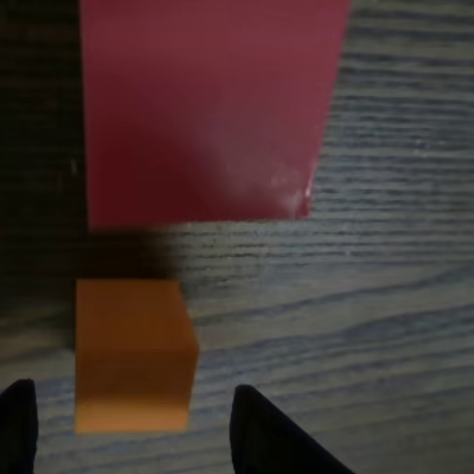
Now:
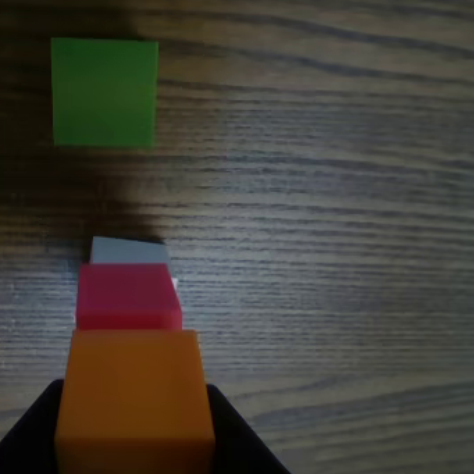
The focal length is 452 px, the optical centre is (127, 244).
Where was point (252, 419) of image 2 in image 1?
[341, 333]
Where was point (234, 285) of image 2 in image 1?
[335, 104]
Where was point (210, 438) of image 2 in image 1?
on the gripper
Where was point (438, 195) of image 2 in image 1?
out of view
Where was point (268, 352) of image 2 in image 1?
[377, 225]
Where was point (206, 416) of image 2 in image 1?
on the gripper
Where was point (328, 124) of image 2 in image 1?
out of view
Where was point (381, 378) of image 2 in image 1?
out of view
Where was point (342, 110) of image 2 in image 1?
out of view
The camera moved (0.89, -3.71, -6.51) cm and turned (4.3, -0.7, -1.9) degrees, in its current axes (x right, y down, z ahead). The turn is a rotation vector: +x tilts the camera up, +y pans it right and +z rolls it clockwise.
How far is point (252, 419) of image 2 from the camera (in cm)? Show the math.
Match in image 1: (341, 333)
Lens distortion: small
With the camera's turn undone = (341, 333) rotated by (-4.3, 0.7, 1.9) degrees = (348, 377)
Parallax in x = 348 - 252 = 96 px
Pixels from centre = 348 - 127 = 221 px
Depth = (focal length * move right - pixels from centre * move ahead) / parallax = (452 * 0.89 - 221 * (-6.51)) / 96 = (402.28 - (-1438.71)) / 96 = 1840.99 / 96 = 19.2 cm
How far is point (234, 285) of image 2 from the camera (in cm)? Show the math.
Match in image 1: (335, 104)
Lens distortion: small
With the camera's turn undone = (335, 104) rotated by (-4.3, 0.7, 1.9) degrees = (342, 147)
Parallax in y = 147 - 285 = -138 px
Pixels from centre = 147 - 244 = -97 px
Depth = (focal length * move down - pixels from centre * move ahead) / parallax = (452 * (-3.71) - (-97) * (-6.51)) / (-138) = (-1676.92 - 631.47) / (-138) = -2308.39 / (-138) = 16.7 cm
